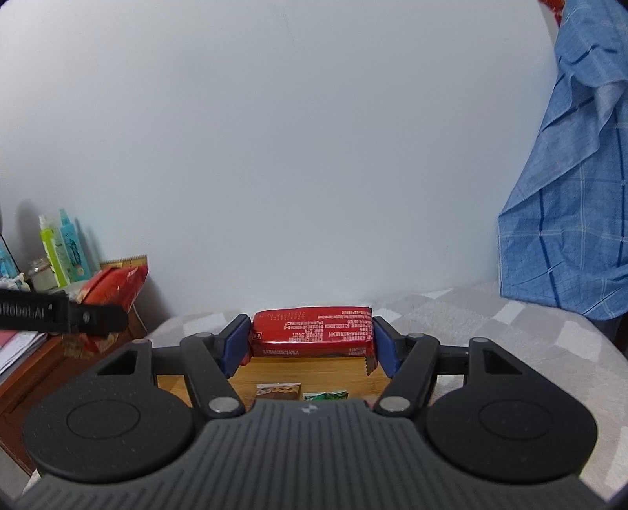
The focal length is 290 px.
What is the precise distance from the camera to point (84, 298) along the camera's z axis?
0.157 metres

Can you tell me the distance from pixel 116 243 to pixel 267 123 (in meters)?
0.491

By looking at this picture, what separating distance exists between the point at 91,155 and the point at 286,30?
557 millimetres

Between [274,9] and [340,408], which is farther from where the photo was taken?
[274,9]

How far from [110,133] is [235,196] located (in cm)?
37.4

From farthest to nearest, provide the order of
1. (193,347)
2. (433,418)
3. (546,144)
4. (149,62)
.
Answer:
(149,62) > (546,144) > (193,347) > (433,418)

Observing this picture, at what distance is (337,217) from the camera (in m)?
0.546

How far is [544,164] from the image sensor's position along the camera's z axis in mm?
415

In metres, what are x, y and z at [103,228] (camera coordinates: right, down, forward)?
(-0.548, -0.058, 0.630)

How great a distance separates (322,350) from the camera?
0.419ft

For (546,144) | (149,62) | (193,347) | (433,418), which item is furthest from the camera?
(149,62)

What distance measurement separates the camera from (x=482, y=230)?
0.513 meters

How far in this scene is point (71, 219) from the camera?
63.8 centimetres

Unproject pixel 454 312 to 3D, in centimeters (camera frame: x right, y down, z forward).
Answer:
(24.1, 10.3, 44.3)

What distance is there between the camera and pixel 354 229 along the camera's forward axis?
549 mm

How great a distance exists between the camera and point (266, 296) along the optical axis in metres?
0.623

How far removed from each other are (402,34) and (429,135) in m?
0.202

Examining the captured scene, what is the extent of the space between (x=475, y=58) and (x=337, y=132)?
12.54 inches

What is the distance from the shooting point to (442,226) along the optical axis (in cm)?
52.3

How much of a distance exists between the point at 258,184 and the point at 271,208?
0.053 metres

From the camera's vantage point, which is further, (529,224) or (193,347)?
(529,224)

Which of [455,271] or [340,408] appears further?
[455,271]

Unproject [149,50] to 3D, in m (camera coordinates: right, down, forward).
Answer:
(-0.357, -0.442, 0.459)
